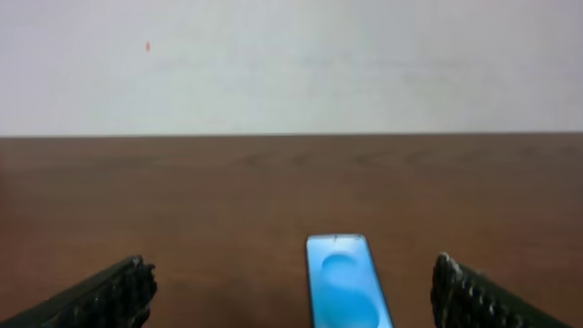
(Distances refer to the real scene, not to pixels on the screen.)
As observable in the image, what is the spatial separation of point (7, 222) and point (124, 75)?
290mm

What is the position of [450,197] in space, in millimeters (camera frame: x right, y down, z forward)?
(240, 50, 462)

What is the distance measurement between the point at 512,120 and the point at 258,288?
0.633m

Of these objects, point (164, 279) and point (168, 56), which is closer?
point (164, 279)

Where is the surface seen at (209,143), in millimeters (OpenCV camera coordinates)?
(-155, -38, 592)

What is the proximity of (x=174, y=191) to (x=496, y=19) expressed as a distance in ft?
2.024

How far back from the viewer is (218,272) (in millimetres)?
345

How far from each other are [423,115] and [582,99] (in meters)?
0.335

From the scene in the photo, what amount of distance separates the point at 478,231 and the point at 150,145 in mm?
554

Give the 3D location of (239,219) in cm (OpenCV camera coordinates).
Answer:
(-7.0, 7.4, 41.8)

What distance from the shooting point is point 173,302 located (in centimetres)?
31.3

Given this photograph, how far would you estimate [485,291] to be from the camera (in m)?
0.072

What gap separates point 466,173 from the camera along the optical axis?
1.699 ft

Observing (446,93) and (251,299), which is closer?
(251,299)

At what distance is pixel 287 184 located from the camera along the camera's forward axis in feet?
1.596

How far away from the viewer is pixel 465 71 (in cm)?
58.3

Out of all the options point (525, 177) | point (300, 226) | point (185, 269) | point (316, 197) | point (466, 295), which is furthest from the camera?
point (525, 177)

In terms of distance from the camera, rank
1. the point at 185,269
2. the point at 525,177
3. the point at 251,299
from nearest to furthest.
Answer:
the point at 251,299 → the point at 185,269 → the point at 525,177

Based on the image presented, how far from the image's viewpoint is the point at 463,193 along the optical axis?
0.471 metres

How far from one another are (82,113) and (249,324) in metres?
0.528

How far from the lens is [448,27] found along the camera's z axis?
541mm

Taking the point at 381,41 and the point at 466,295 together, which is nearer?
the point at 466,295

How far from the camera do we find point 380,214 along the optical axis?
42.8 centimetres
